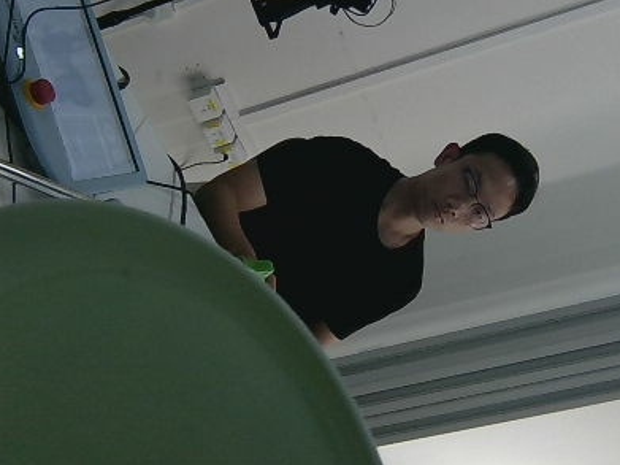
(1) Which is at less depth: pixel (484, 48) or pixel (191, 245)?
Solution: Pixel (191, 245)
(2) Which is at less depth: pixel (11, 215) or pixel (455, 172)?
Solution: Pixel (11, 215)
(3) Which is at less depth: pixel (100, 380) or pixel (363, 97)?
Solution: Pixel (100, 380)
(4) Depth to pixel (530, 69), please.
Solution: Approx. 2.24 meters
